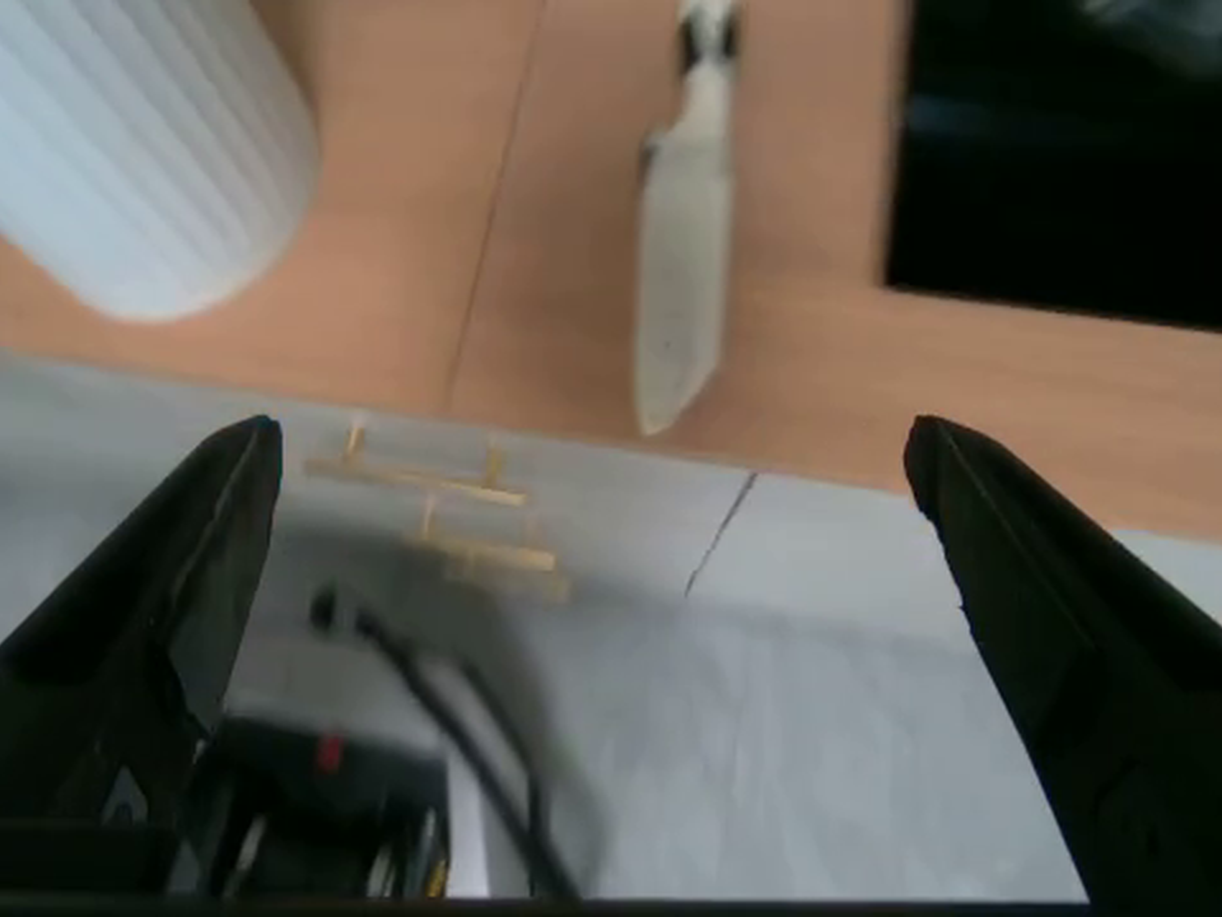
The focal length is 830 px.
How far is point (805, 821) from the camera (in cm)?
108.4
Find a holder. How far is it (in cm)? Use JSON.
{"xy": [85, 128], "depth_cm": 31.5}
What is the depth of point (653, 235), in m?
0.429
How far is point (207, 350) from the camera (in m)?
0.437
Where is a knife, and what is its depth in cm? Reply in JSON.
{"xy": [686, 240], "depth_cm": 41.9}
